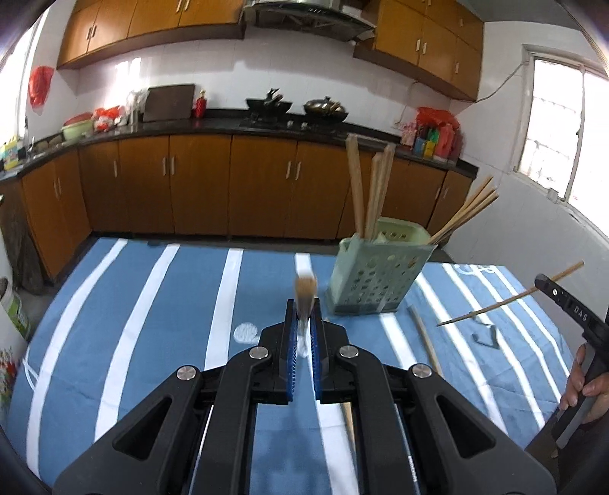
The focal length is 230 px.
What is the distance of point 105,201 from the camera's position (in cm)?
117.5

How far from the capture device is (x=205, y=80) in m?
1.365

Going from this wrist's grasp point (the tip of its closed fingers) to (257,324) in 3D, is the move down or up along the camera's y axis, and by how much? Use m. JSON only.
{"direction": "down", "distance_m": 0.076}

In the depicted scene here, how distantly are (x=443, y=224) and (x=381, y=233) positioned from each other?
1.871 m

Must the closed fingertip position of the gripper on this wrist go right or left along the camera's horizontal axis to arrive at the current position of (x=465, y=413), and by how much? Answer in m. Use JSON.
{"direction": "right", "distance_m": 0.045}

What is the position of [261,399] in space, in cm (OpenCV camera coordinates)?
(-1.3, 4.8, 6.2)

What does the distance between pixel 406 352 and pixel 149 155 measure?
152.5 centimetres

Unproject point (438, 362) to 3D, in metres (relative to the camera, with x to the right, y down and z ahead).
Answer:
(0.213, 0.182, 0.296)

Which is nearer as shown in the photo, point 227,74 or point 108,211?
point 108,211

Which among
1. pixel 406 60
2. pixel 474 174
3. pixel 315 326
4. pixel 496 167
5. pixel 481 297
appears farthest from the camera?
pixel 474 174

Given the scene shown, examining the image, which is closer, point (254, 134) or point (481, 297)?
point (481, 297)

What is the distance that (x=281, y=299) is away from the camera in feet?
1.212

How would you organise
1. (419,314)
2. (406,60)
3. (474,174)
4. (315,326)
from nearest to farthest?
(315,326) < (419,314) < (406,60) < (474,174)

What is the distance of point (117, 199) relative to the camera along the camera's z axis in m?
1.196

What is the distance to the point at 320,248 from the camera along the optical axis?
5.581 feet

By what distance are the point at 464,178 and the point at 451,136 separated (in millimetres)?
378

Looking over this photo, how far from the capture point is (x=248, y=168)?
1.313 meters

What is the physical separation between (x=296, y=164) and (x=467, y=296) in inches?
46.24

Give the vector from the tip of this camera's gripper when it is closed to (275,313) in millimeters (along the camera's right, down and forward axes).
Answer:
(-43, 66, 212)

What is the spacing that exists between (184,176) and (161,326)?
4.020 feet

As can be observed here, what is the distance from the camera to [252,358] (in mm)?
72

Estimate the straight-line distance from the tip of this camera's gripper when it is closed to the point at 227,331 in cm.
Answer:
21.4

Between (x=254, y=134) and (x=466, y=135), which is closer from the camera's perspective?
(x=254, y=134)

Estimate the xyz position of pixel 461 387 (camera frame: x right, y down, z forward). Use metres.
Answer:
(0.243, 0.216, 0.252)

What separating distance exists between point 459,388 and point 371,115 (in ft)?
6.755

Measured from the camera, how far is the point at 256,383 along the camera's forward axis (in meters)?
0.065

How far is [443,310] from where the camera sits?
402mm
